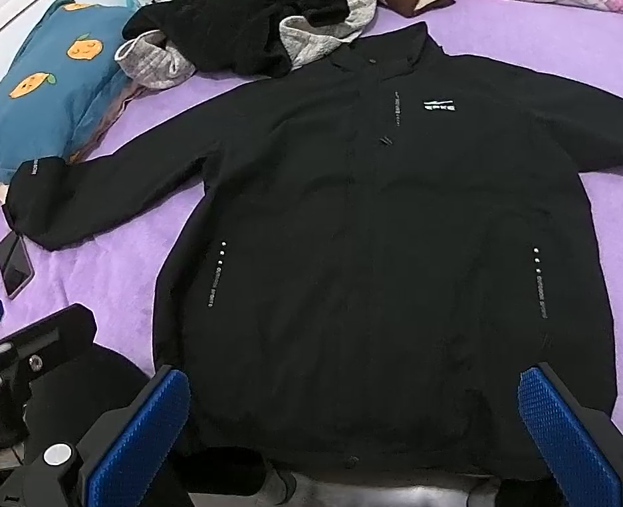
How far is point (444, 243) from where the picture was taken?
roughly 47.3 cm
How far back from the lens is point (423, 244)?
roughly 47.8 cm
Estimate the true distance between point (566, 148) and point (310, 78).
roughly 46.8 cm
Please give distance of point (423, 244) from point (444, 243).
roughly 2.6 cm
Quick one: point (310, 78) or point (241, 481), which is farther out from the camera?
point (310, 78)
